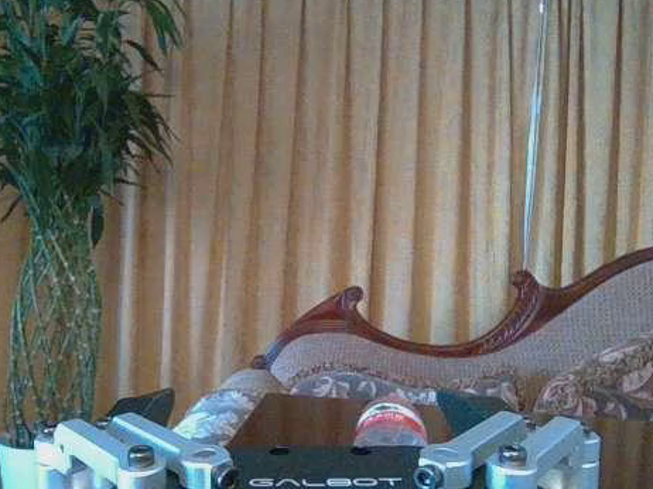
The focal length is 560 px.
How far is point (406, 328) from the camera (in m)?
2.383
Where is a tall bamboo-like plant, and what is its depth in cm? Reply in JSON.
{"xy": [61, 113], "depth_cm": 179.6}
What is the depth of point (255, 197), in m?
2.482
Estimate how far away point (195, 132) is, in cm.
251.1
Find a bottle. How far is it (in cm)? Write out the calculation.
Location: (392, 421)
Edges: (358, 420), (421, 420)
Span in pixels = 421 - 358 = 63 px
Actual span ≈ 5.5 cm
Distance = focal length × actual span / span in pixels = 560 × 5.5 / 63 = 48.9 cm
